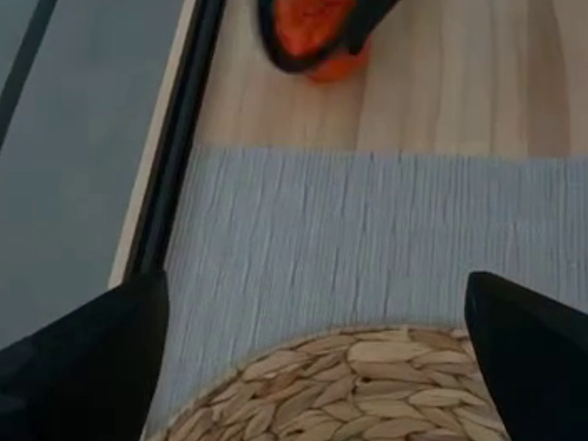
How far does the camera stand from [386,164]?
0.389m

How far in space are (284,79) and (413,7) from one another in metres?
0.118

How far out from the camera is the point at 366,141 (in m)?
0.399

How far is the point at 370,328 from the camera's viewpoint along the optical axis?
0.345 metres

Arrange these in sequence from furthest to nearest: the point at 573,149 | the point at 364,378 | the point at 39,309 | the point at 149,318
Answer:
the point at 39,309, the point at 573,149, the point at 364,378, the point at 149,318

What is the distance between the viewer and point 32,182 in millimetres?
1473

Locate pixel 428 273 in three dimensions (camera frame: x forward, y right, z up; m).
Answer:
(0.359, 0.088, -0.034)

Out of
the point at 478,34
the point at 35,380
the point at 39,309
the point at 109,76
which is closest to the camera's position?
the point at 35,380

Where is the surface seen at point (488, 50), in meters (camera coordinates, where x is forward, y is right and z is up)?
(0.403, 0.145, 0.127)

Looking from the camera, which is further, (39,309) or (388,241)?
(39,309)

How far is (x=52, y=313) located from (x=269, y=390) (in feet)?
3.796

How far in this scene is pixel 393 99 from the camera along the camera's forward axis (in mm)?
406

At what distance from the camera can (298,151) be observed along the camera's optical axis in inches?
16.01

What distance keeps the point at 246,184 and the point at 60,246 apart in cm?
113.8

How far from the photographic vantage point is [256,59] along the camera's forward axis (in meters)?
0.443

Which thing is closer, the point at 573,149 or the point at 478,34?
the point at 573,149

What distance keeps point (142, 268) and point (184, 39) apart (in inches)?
7.68

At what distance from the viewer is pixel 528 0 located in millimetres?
411

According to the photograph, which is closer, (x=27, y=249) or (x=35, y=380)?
(x=35, y=380)

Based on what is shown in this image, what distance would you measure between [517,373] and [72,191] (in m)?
1.491

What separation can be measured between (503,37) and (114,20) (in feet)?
4.833

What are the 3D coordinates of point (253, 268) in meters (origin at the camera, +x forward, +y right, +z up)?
(0.383, -0.029, -0.033)

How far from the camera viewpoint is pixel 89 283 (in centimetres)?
133.5
